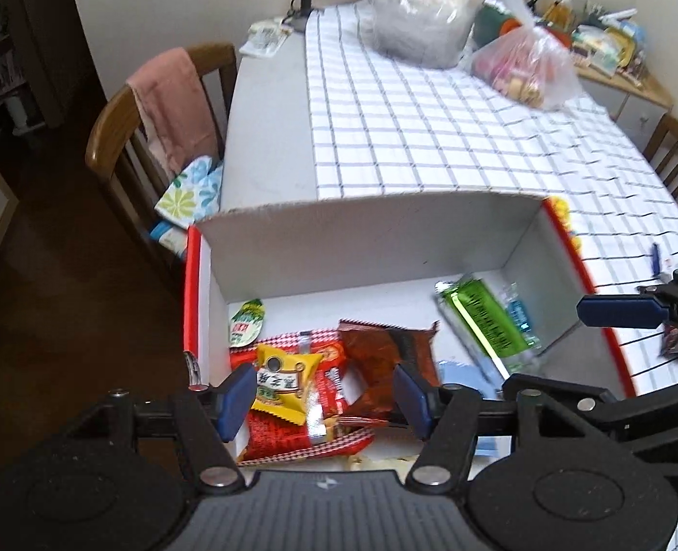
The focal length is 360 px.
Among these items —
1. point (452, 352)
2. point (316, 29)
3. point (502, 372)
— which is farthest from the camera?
point (316, 29)

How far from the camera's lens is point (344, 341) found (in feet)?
0.865

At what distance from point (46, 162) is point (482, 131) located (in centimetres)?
225.0

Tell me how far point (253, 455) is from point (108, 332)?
1.071 meters

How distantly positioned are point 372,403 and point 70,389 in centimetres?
114.8

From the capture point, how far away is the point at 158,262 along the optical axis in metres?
0.639

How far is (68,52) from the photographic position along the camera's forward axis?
159.3 centimetres

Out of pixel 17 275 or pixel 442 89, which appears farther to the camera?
pixel 17 275

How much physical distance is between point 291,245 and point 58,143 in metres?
2.335

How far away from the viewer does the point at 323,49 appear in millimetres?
595

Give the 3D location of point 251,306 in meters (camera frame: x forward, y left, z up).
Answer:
(0.300, 0.074, -0.026)

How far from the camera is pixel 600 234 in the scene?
387 millimetres

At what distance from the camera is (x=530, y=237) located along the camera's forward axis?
285 mm

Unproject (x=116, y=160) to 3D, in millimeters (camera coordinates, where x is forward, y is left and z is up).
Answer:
(483, 357, 188)

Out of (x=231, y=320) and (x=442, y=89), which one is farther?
(x=442, y=89)

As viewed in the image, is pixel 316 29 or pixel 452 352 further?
pixel 316 29

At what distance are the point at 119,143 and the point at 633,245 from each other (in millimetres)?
798

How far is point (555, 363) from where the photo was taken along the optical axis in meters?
0.260

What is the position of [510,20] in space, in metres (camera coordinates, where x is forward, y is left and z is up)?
(0.494, -0.325, 0.476)

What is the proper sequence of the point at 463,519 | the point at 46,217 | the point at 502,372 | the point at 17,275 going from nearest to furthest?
the point at 463,519 → the point at 502,372 → the point at 17,275 → the point at 46,217

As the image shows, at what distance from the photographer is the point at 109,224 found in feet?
4.168

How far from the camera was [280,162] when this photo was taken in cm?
41.6

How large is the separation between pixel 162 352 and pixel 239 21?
3.221ft
